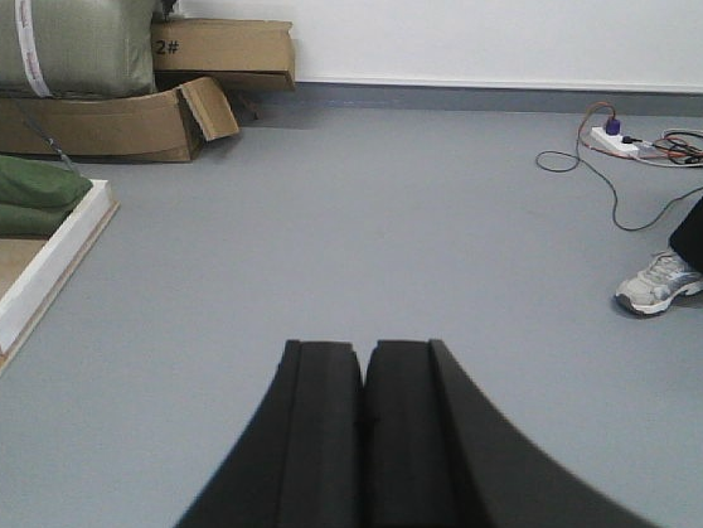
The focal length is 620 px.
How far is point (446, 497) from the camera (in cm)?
9.2
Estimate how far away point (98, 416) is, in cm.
125.3
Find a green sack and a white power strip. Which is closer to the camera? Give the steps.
Green sack: pixel (13, 195), depth ≈ 169.4 cm
White power strip: pixel (611, 143), depth ≈ 234.8 cm
Comparison: 169.4 < 234.8
Closer to the camera: green sack
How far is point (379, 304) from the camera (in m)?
1.567
